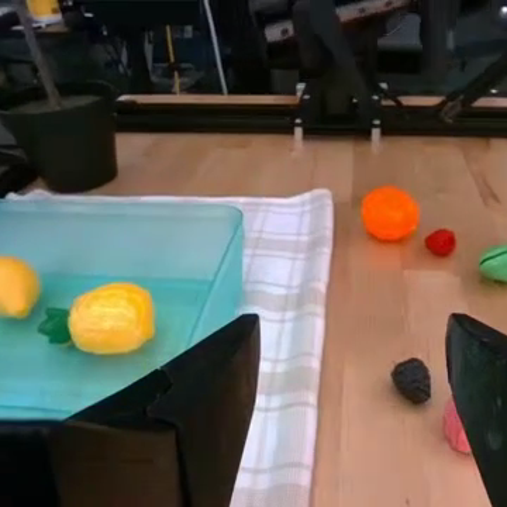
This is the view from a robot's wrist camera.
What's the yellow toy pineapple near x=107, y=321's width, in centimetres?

Around 4.1 centimetres

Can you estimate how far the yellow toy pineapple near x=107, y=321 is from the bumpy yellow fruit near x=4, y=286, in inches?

Around 3.9 inches

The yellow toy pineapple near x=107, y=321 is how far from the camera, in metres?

Around 0.285 metres

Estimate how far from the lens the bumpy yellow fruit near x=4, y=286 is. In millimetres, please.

Around 321 millimetres

